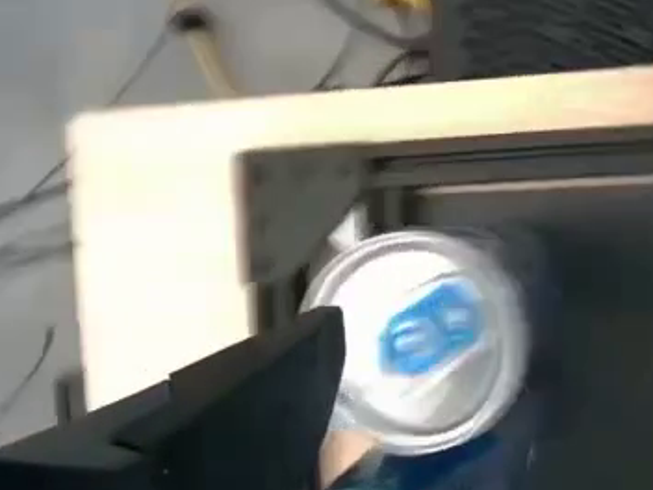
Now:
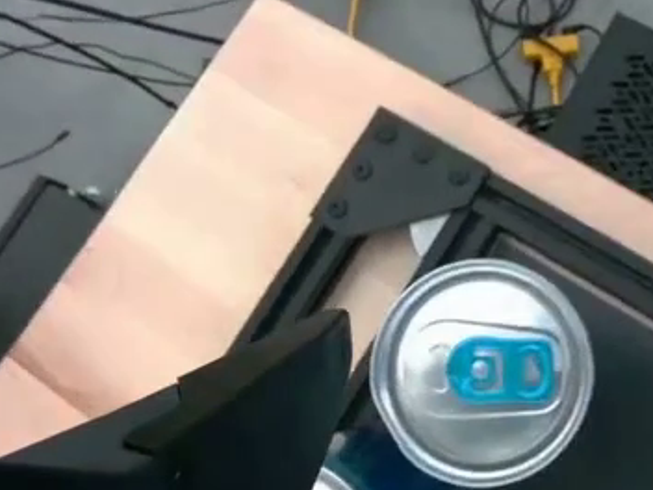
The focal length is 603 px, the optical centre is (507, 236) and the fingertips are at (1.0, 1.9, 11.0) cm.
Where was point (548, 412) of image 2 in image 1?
[494, 338]
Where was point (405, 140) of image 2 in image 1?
[276, 168]
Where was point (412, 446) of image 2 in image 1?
[402, 439]
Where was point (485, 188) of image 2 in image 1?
[372, 162]
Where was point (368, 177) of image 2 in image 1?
[265, 224]
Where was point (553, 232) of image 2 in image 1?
[455, 159]
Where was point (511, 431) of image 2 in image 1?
[473, 373]
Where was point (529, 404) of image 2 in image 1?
[468, 342]
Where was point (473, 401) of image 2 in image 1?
[425, 369]
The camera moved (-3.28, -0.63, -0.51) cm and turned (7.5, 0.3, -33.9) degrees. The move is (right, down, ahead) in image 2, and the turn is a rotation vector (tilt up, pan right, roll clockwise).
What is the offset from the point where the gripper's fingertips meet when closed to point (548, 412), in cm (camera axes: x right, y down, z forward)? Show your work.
Same point in image 1: (494, 338)
Lens distortion: small
Corrected for the turn = (494, 338) rotated by (-7.5, -0.3, 33.9) degrees = (411, 390)
Shift in x = 411 - 548 = -137 px
Pixels from centre = 411 - 507 = -96 px
Depth = (focal length * move right - pixels from centre * move ahead) / shift = (603 * (-3.28) - (-96) * (-0.51)) / (-137) = (-1977.84 - 48.96) / (-137) = -2026.8 / (-137) = 14.8 cm
Right of the camera = (x - centre x) * depth / focal length = (548 - 507) * 14.8 / 603 = 1.0 cm
Down from the camera = (y - centre y) * depth / focal length = (412 - 236) * 14.8 / 603 = 4.3 cm
From the fingertips = (right, down, depth) - fingertips = (1.0, 4.3, 14.8) - (1.0, 1.9, 11.0) = (0.0, 2.4, 3.8) cm
Between the fingers? no
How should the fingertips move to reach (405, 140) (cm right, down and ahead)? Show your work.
Same point in image 1: (276, 168)
Lens distortion: small
Corrected for the turn = (276, 168) rotated by (-7.5, -0.3, 33.9) degrees = (331, 127)
Shift in x = 331 - 405 = -74 px
Pixels from centre = 331 - 507 = -176 px
Depth = (focal length * move right - pixels from centre * move ahead) / shift = (603 * (-3.28) - (-176) * (-0.51)) / (-74) = (-1977.84 - 89.76) / (-74) = -2067.6 / (-74) = 27.9 cm
Right of the camera = (x - centre x) * depth / focal length = (405 - 507) * 27.9 / 603 = -4.7 cm
Down from the camera = (y - centre y) * depth / focal length = (140 - 236) * 27.9 / 603 = -4.4 cm
From the fingertips = (right, down, depth) - fingertips = (-4.7, -4.4, 27.9) - (1.0, 1.9, 11.0) = (-5.7, -6.3, 16.9) cm
Between the fingers? no
